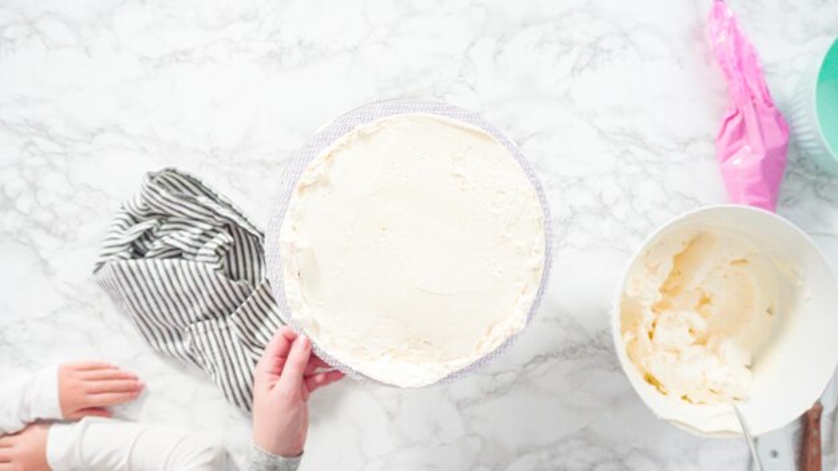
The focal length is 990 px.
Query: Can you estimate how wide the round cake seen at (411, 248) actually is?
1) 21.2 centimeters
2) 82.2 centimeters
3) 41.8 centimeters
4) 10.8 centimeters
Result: 1
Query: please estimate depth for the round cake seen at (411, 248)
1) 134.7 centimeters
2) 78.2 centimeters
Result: 2
